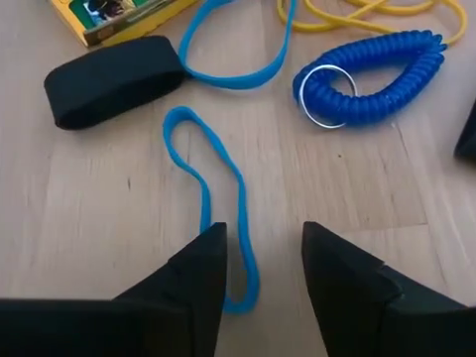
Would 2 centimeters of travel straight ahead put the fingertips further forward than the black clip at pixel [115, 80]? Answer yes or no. No.
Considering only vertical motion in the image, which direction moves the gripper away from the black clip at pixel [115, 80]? Down.
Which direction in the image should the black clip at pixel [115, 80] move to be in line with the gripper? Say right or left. Right.
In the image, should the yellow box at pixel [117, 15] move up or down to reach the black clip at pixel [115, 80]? Down.
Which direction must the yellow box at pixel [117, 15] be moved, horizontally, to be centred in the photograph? Right.
